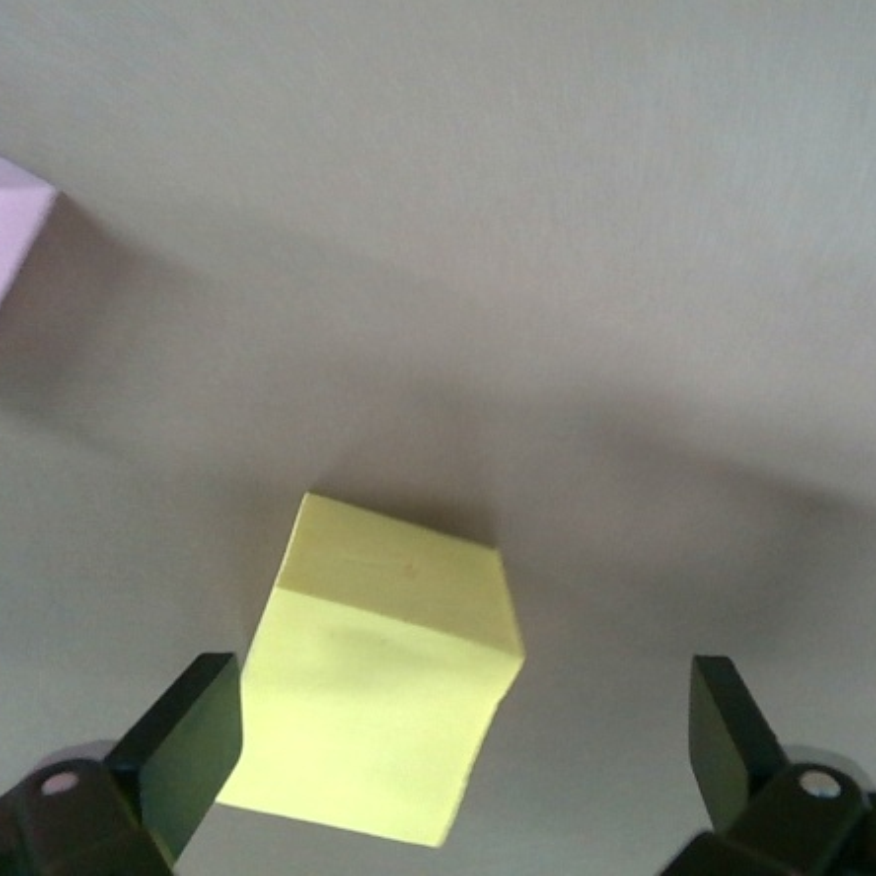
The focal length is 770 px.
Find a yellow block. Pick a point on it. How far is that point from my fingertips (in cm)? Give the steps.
Where the fingertips would meet: at (465, 700), depth ~ 16.4 cm
Yellow block: at (385, 654), depth ~ 17.5 cm
Ahead = object depth - fingertip depth = 17.5 - 16.4 = 1.1 cm
Right of the fingertips ~ -1.9 cm
Down from the fingertips ~ -0.7 cm
Straight-line distance = sqrt(ahead**2 + right**2 + down**2) = sqrt(1.1**2 + (-1.9)**2 + (-0.7)**2) = 2.3 cm
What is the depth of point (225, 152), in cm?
20.2
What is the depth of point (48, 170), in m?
0.198
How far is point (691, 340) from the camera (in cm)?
23.2
